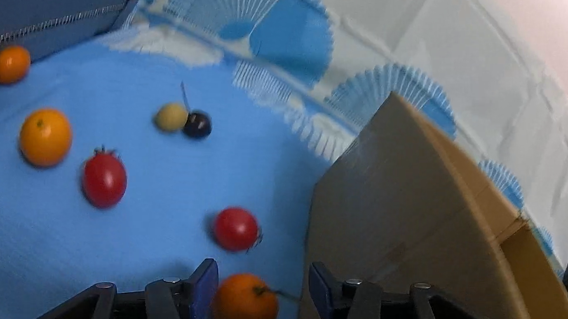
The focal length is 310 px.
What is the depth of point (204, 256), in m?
0.20
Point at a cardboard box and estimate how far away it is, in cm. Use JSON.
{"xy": [412, 215], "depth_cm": 15.1}
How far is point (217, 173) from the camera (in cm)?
26.2
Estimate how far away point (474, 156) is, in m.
0.52
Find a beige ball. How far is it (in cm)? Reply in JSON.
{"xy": [171, 117], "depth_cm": 25.6}
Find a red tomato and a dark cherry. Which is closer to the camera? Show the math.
Red tomato: at (235, 229), depth ≈ 20.4 cm
Dark cherry: at (198, 125), depth ≈ 26.9 cm
Depths: 20.4 < 26.9
Closer to the camera: red tomato
